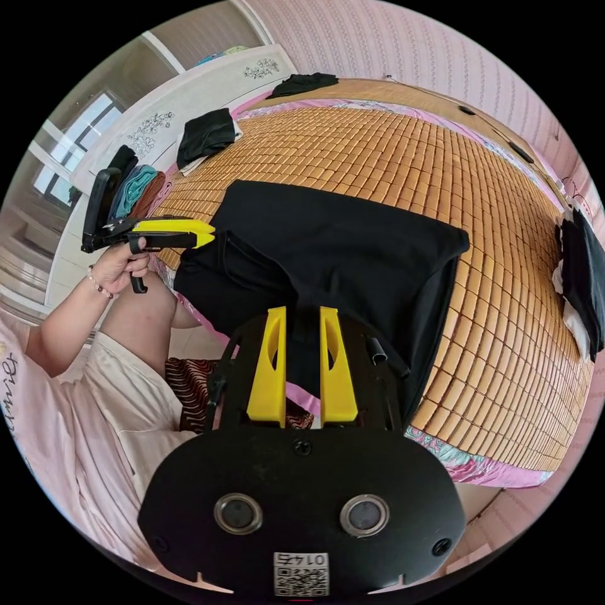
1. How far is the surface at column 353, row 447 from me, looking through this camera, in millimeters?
43 mm
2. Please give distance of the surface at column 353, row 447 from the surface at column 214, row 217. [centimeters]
41.5 cm
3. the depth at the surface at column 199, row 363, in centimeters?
36.8 cm
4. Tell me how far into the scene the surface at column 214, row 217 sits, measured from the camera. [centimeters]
31.7 cm
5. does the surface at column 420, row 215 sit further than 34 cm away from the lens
nope
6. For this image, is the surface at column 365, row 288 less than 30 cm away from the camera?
yep
